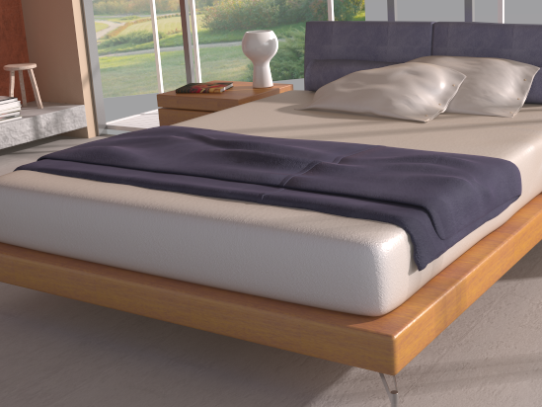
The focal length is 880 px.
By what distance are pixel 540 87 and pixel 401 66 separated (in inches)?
27.7

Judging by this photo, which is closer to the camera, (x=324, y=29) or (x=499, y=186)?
(x=499, y=186)

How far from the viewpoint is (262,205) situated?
2939mm

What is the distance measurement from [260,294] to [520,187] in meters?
1.14

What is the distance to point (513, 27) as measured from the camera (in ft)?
14.6

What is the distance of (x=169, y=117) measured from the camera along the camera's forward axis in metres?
5.36

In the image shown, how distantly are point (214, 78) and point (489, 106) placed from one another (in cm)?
2062

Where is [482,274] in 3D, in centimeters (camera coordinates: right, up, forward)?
(74, -25, 302)

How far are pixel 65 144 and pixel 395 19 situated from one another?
2.89 meters

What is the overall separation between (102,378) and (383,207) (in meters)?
1.14

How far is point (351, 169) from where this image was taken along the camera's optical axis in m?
3.17

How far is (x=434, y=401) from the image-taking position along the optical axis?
108 inches

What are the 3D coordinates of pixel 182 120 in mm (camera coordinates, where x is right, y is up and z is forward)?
(-531, 503, 5305)

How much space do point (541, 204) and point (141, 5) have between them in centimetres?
2097

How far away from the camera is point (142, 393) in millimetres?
2953

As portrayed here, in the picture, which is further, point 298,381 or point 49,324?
point 49,324

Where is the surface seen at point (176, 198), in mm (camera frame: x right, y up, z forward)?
(-330, 20, 3103)

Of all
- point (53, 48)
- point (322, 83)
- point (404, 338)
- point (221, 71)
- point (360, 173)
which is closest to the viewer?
point (404, 338)

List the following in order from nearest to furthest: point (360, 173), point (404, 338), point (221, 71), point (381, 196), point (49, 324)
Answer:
point (404, 338), point (381, 196), point (360, 173), point (49, 324), point (221, 71)

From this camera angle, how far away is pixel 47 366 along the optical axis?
3201 mm

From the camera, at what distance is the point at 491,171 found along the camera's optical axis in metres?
3.14

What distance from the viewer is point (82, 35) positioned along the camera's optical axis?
6.86 m

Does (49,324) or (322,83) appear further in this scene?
(322,83)
